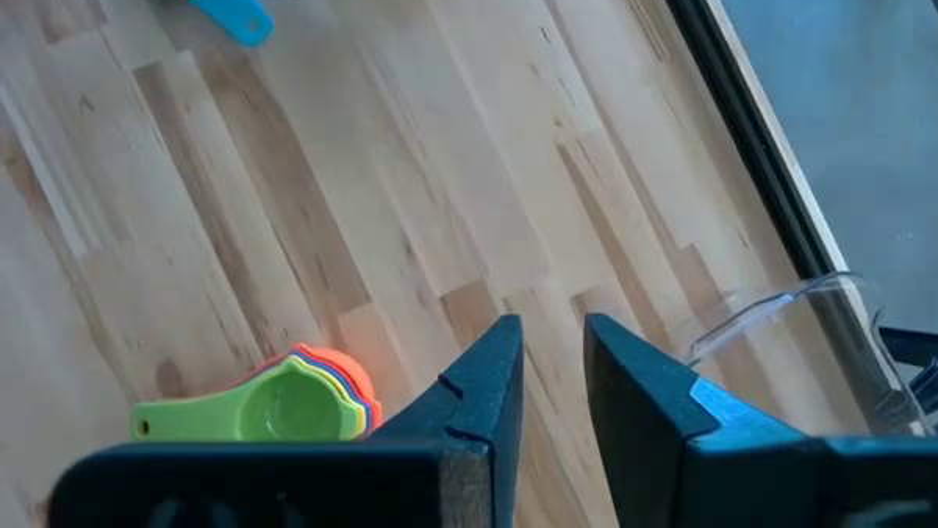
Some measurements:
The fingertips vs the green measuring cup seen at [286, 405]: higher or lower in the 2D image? Higher
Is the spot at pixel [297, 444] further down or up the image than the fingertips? Down
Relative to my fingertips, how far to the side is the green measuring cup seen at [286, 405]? 15.7 cm to the left
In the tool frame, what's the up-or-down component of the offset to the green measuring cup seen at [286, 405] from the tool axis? 15.8 cm down
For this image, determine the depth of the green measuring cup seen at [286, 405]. Approx. 33.1 cm
